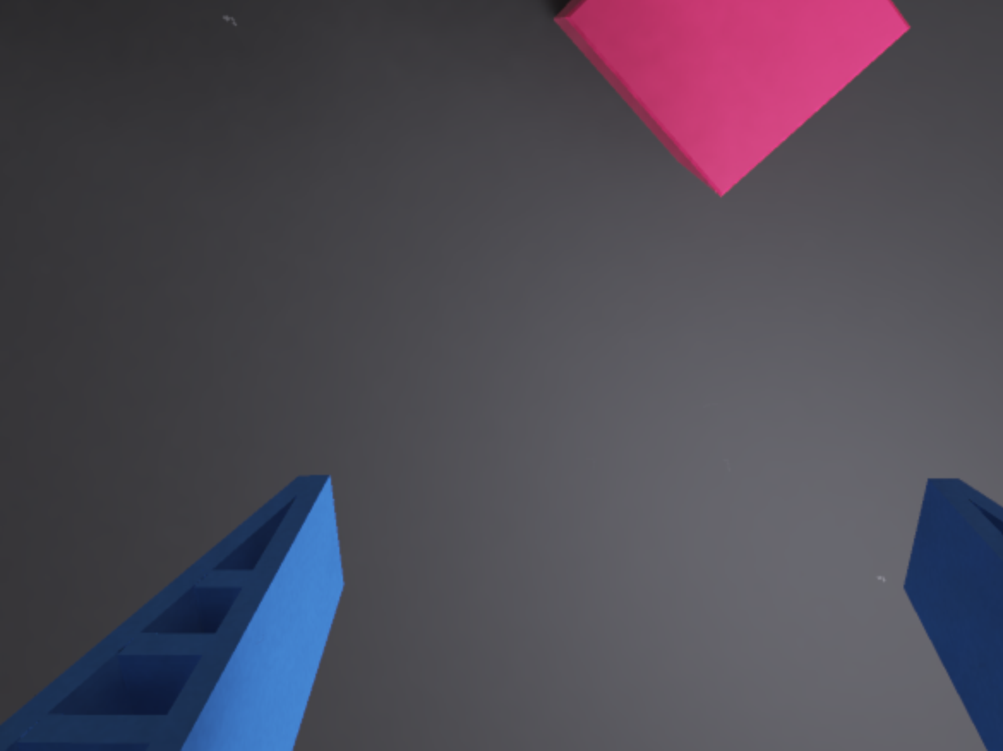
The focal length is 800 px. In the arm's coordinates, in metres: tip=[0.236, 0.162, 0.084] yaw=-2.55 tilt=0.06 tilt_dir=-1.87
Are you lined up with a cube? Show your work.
Cube: at (731, 35)
Going straight down, the gripper lands at: (578, 321)
Offset right in the picture ≈ 0.020 m
Offset up in the picture ≈ 0.062 m
Picture right, in the arm's axes = (cos(yaw), sin(yaw)) = (cos(-2.55), sin(-2.55)) = (-0.830, -0.558)
Picture up, in the arm's axes = (-sin(yaw), cos(yaw)) = (0.558, -0.830)
Move = offset right * picture right + offset up * picture up = 0.020 * (-0.830, -0.558) + 0.062 * (0.558, -0.830) = (0.018, -0.063) m
Goal = tip + move = (0.236, 0.162) + (0.018, -0.063) = (0.254, 0.099) m
Distance to move = sqrt(0.018^2 + (-0.063)^2) = 0.066 m
Lined up (within 0.02 m)? 0.066 >= 0.02, so no
